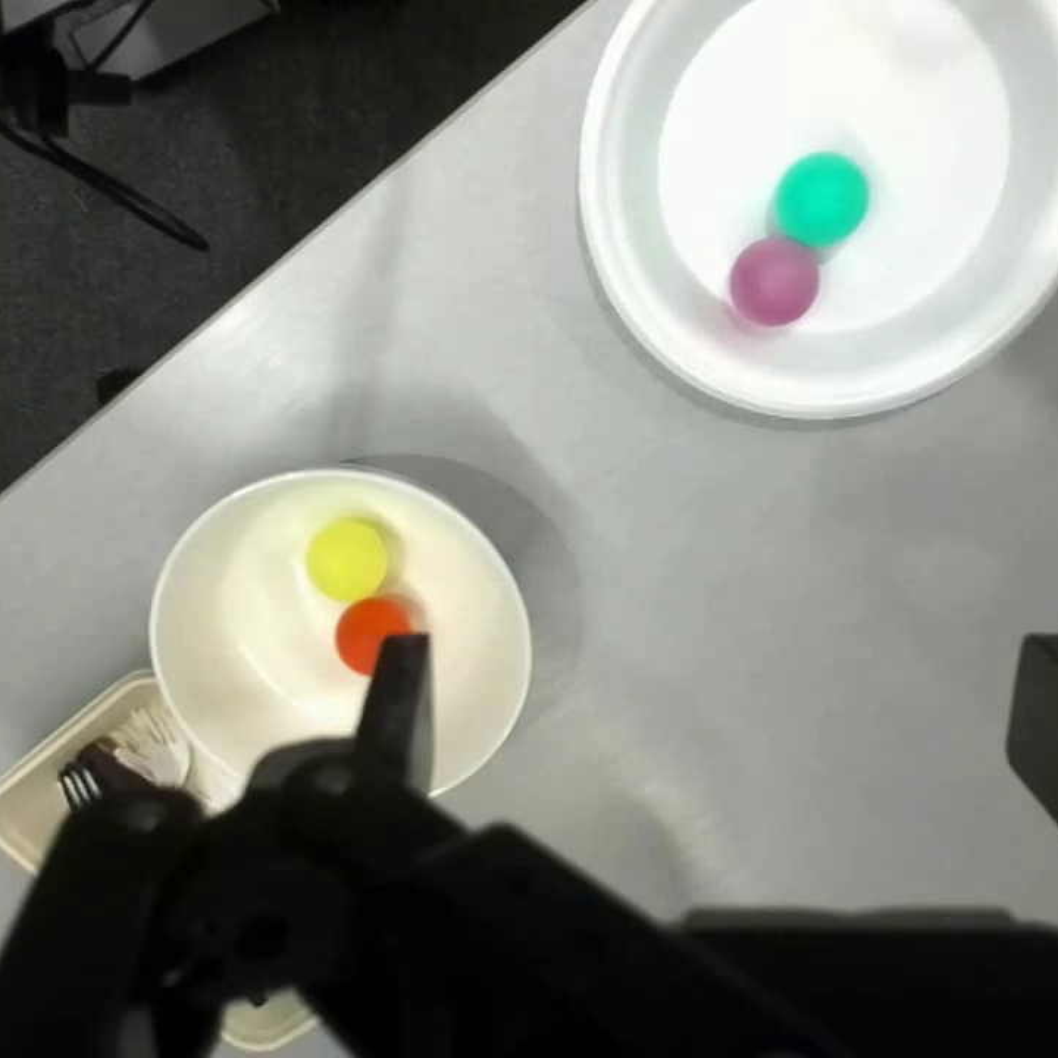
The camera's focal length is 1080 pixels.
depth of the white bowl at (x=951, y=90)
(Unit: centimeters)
46.9 cm

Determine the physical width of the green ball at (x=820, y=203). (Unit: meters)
0.038 m

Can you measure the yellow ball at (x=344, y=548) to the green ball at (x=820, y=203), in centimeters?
26.4 cm

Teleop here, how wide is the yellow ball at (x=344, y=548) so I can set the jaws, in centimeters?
3.9 cm

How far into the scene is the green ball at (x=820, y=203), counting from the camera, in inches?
17.9 in

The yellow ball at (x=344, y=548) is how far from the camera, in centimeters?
51.7 cm

